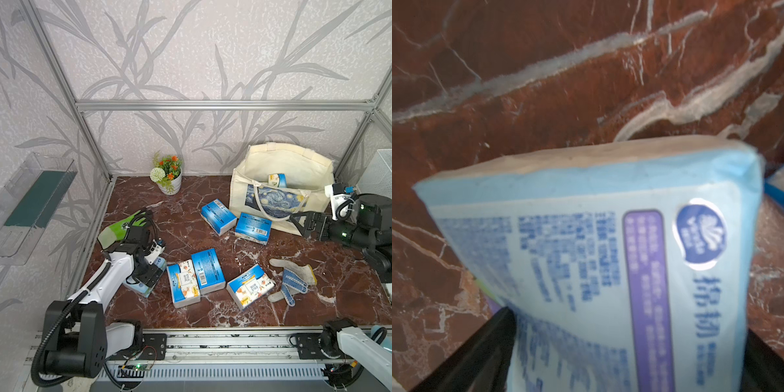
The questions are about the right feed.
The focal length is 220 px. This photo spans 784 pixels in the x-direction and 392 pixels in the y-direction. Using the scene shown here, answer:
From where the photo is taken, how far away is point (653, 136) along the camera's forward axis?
100 mm

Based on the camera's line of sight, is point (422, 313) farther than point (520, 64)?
Yes

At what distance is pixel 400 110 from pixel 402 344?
6.96 inches

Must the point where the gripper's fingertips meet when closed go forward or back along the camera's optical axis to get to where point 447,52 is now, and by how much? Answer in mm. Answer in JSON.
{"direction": "forward", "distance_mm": 23}

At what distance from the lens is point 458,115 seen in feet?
0.41

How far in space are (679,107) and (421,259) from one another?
185mm

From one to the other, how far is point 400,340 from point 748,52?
294mm

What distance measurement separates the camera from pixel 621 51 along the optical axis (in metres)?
0.09

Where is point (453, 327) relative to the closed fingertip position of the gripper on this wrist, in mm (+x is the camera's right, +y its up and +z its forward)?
(-112, -41, 84)

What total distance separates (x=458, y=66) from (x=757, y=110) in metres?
0.14

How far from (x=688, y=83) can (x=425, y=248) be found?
0.18 m

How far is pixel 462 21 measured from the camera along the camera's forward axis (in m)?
0.11

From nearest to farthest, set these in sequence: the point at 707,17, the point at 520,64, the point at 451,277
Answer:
the point at 707,17
the point at 520,64
the point at 451,277

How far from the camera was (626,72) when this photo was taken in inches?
3.78

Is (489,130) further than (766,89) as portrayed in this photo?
Yes

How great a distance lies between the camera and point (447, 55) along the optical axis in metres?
0.12

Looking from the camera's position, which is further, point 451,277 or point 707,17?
point 451,277

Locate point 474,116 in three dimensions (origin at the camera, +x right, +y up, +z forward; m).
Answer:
(-0.057, 0.039, 0.123)

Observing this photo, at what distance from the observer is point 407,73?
0.13 meters

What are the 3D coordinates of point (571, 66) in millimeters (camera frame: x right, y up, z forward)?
(-7, 56, 102)

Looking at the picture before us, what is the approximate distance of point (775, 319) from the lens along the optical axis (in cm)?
10.9

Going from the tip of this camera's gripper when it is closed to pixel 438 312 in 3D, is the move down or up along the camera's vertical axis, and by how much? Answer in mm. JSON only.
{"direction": "down", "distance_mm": 30}

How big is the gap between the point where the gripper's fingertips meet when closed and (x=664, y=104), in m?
0.09

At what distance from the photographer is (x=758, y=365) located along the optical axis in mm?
59

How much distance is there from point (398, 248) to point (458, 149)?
88mm

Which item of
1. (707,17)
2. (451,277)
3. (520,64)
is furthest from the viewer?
(451,277)

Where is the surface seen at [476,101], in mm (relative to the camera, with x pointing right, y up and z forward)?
(-55, 45, 120)
